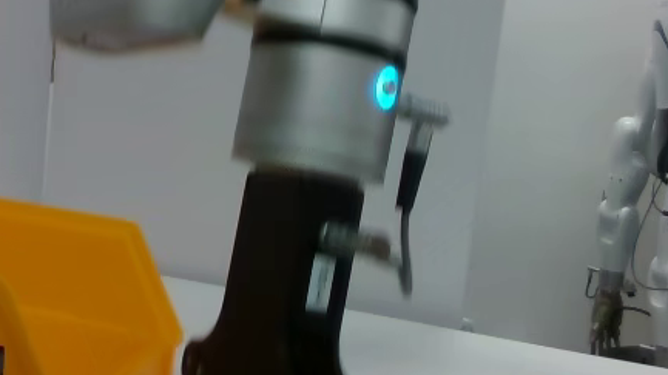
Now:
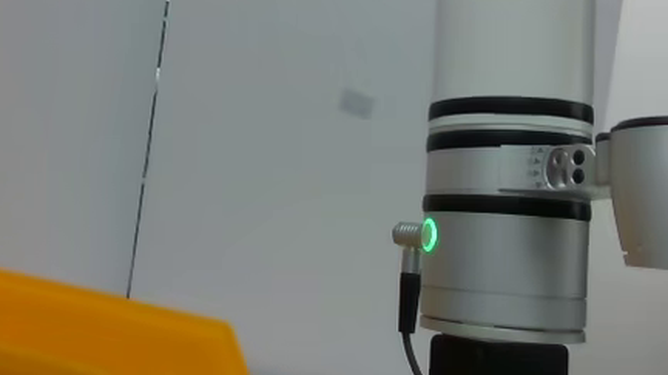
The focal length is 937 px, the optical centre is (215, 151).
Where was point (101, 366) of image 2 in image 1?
[8, 272]
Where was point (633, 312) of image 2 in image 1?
[540, 197]
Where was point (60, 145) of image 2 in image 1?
out of view
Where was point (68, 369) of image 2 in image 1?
out of view
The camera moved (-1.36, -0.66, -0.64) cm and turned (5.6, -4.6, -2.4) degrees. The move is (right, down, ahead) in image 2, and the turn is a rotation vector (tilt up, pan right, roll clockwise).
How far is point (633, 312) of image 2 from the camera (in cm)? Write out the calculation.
Match in image 1: (540, 197)
Lens distortion: small
Corrected for the turn = (540, 197) rotated by (-5.6, 4.6, 2.4) degrees = (627, 308)
Shift in x = 627 - 633 = -6 px, too small to triangulate
Estimated depth ~ 250.0 cm
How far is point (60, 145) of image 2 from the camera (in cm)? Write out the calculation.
Match in image 1: out of view, so can't triangulate
Estimated depth ~ 77.8 cm
